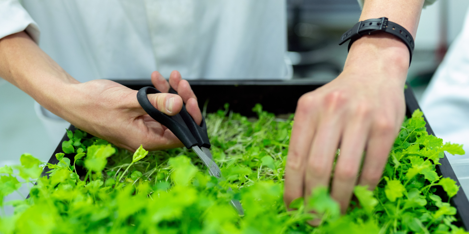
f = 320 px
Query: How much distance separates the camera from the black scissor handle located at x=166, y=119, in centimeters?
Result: 31
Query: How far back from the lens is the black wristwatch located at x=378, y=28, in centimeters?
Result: 29
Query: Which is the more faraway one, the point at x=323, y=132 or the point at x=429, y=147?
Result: point at x=429, y=147
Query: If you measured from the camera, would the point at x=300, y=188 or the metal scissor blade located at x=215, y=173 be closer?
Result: point at x=300, y=188
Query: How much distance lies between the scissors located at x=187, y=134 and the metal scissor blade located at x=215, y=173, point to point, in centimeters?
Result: 5
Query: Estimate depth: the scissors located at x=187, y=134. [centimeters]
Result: 32
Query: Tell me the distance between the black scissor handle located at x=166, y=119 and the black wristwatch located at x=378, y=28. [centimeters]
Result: 21
